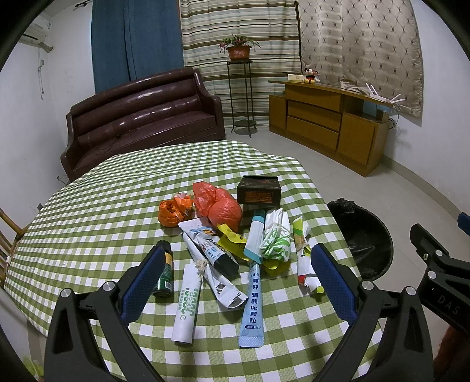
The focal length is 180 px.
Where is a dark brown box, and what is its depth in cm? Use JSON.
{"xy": [253, 190], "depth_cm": 20.3}
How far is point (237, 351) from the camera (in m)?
0.108
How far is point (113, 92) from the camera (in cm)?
141.6
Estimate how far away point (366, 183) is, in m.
1.153
